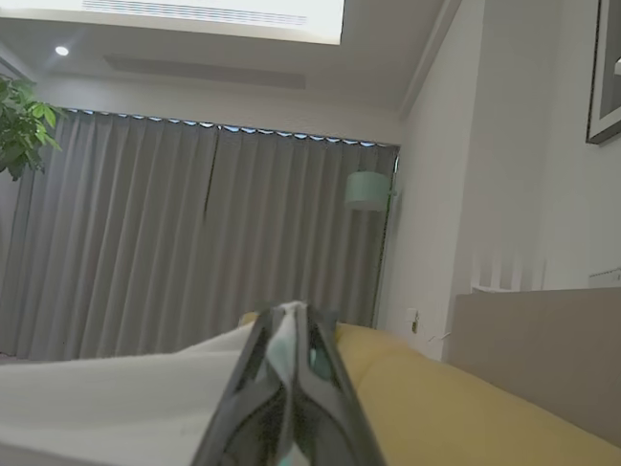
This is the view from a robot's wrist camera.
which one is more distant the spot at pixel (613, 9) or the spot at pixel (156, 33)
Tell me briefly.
Farther: the spot at pixel (156, 33)
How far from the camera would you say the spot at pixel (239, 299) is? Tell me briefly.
Around 3.61 meters.
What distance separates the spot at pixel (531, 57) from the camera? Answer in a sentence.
I'd estimate 1.85 meters.
